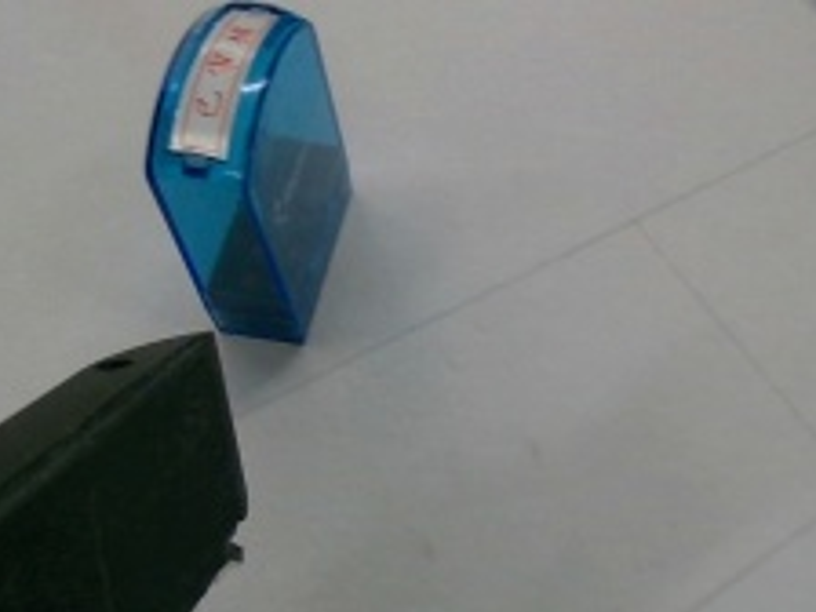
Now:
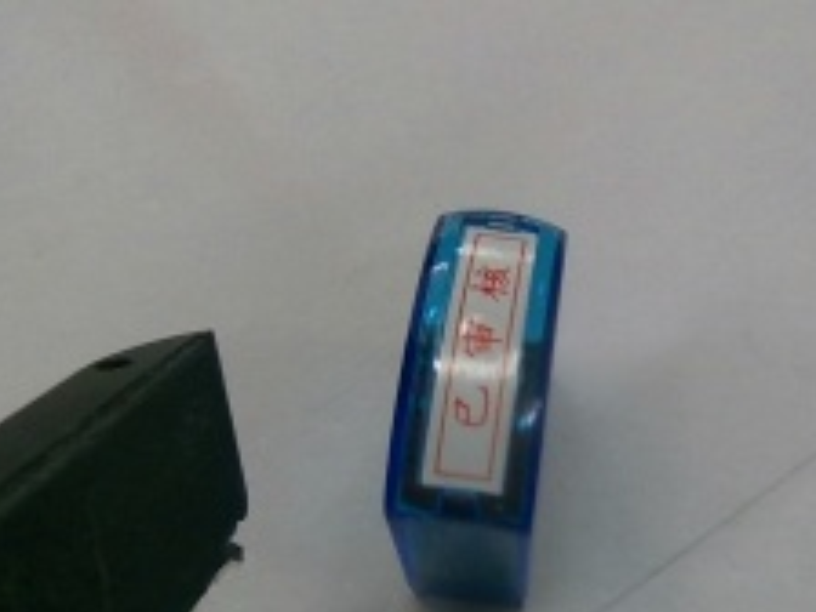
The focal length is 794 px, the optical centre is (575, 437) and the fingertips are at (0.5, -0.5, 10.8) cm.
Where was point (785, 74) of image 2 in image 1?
out of view
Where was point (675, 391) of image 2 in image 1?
[451, 208]
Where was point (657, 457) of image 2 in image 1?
[430, 251]
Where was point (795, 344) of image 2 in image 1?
[556, 182]
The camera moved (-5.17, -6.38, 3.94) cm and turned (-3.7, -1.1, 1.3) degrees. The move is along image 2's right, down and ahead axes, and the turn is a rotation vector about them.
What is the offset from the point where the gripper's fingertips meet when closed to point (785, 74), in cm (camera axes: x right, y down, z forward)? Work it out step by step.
Match in image 1: out of view, so can't triangulate
Depth ≈ 20.3 cm
Right of the camera = (x - centre x) × depth / focal length = (785 - 575) × 20.3 / 794 = 5.4 cm
Down from the camera = (y - centre y) × depth / focal length = (74 - 437) × 20.3 / 794 = -9.3 cm
Offset = (right, down, depth) - fingertips = (5.4, -9.3, 20.3) - (0.5, -0.5, 10.8) = (4.9, -8.8, 9.5) cm
Between the fingers? no
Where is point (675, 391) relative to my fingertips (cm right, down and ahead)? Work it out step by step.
Match in image 1: (451, 208)
Lens distortion: small
Without the rotation = (451, 208) rotated by (3.7, 1.1, -1.3) degrees = (458, 155)
Shift in y = 155 - 391 = -236 px
Pixels from centre = 155 - 437 = -282 px
Depth = (focal length × move down - pixels from centre × move ahead) / shift = (794 × (-6.38) - (-282) × 3.94) / (-236) = (-5065.72 - (-1111.08)) / (-236) = -3954.64 / (-236) = 16.8 cm
Right of the camera = (x - centre x) × depth / focal length = (675 - 575) × 16.8 / 794 = 2.1 cm
Down from the camera = (y - centre y) × depth / focal length = (391 - 437) × 16.8 / 794 = -1.0 cm
Offset = (right, down, depth) - fingertips = (2.1, -1.0, 16.8) - (0.5, -0.5, 10.8) = (1.6, -0.5, 6.0) cm
Between the fingers? no
